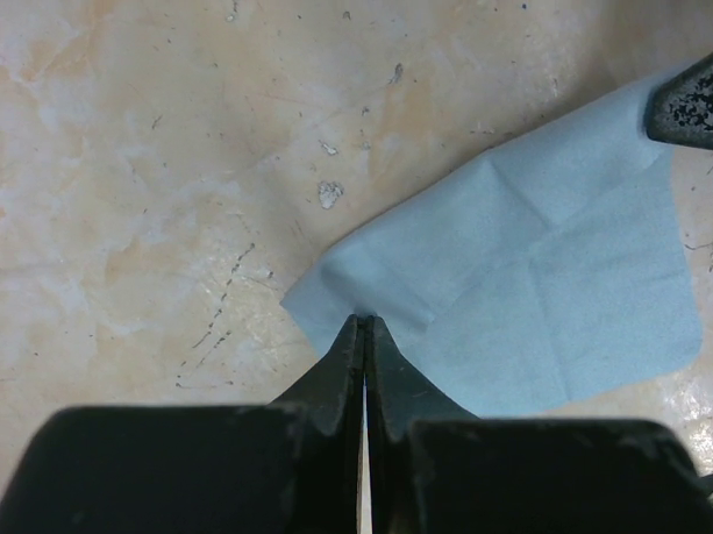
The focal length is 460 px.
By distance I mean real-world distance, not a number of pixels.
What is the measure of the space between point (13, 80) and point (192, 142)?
6.2 cm

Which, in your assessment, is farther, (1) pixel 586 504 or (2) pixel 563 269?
(2) pixel 563 269

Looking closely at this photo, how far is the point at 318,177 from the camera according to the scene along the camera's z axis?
5.98 inches

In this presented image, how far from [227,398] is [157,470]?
0.157 meters

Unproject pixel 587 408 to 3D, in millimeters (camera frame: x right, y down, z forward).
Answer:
(88, 54, 169)

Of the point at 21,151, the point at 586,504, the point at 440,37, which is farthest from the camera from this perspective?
the point at 21,151

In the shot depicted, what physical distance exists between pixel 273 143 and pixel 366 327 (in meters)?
0.067

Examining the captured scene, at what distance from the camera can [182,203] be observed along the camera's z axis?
15.8 cm

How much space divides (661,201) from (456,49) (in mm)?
82

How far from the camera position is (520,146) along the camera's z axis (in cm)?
13.3

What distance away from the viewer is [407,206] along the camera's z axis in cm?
14.9

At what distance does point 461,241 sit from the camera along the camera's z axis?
0.483ft

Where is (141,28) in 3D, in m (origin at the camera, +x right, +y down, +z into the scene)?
(-0.068, -0.075, 0.143)

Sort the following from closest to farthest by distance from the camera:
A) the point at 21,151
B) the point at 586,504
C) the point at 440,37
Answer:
the point at 586,504
the point at 440,37
the point at 21,151

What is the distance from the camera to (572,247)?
0.149 meters

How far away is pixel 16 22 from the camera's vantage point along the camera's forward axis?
0.145 meters

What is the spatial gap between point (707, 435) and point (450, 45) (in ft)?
0.560

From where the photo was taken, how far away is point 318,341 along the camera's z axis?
16.7 centimetres

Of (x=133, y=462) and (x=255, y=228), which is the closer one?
(x=133, y=462)

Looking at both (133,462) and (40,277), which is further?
(40,277)

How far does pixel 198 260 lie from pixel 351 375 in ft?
0.300

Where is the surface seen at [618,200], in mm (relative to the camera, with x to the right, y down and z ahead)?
(84, -21, 143)

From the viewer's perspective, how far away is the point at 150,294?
0.169 meters
